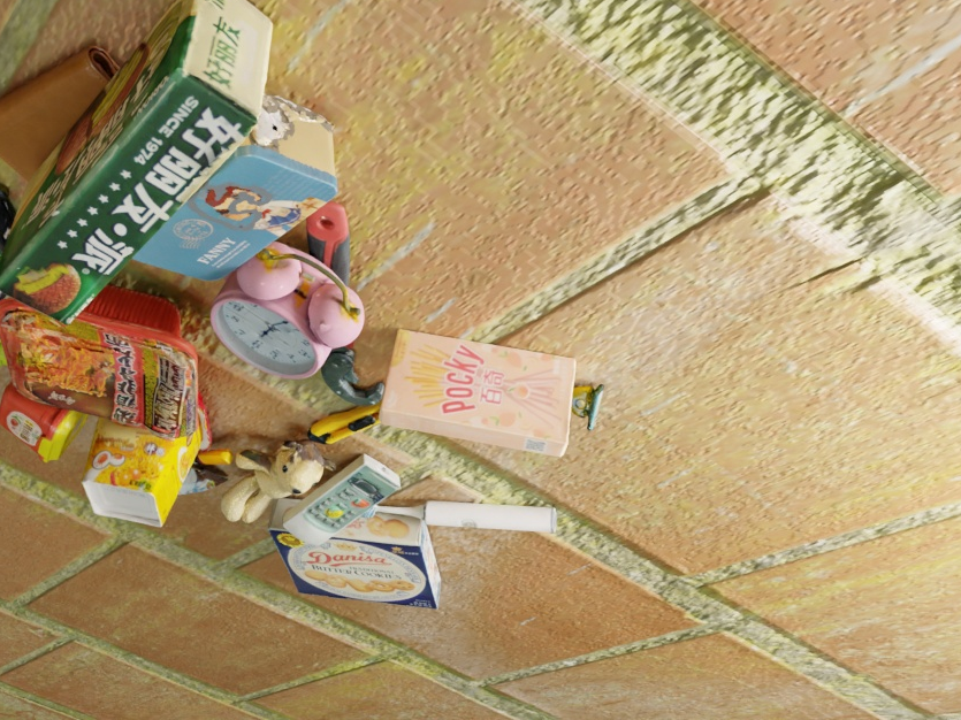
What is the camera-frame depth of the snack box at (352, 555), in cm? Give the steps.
Edges: (272, 539), (437, 563)
True size across the line of sight ~ 19.9 cm
Size in the image = sqrt((437 - 272)**2 + (563 - 539)**2) = 167 px
Focal length ~ 1060 px
Depth = focal length * true size / size in the image = 1060 * 19.9 / 167 = 126.3 cm
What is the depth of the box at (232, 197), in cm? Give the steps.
Edges: (322, 116), (189, 276)
True size across the line of sight ~ 15.2 cm
Size in the image = sqrt((322 - 189)**2 + (276 - 116)**2) = 208 px
Depth = focal length * true size / size in the image = 1060 * 15.2 / 208 = 77.5 cm
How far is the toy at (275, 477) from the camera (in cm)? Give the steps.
Edges: (220, 508), (320, 451)
True size across the line of sight ~ 12.4 cm
Size in the image = sqrt((320 - 220)**2 + (508 - 451)**2) = 115 px
Depth = focal length * true size / size in the image = 1060 * 12.4 / 115 = 114.3 cm
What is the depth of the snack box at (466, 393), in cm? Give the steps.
Edges: (387, 375), (571, 409)
True size across the line of sight ~ 16.0 cm
Size in the image = sqrt((571 - 387)**2 + (409 - 375)**2) = 187 px
Depth = focal length * true size / size in the image = 1060 * 16.0 / 187 = 90.7 cm
